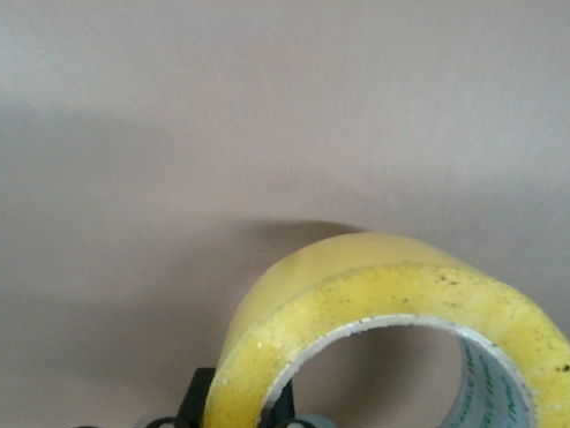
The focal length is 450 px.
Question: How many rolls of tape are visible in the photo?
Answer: There is one roll of tape visible.

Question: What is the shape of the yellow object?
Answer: The yellow object is shaped like a ring, with a hollow centre.

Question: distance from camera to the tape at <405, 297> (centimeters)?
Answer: 11.7

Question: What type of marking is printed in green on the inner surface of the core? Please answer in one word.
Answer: Text

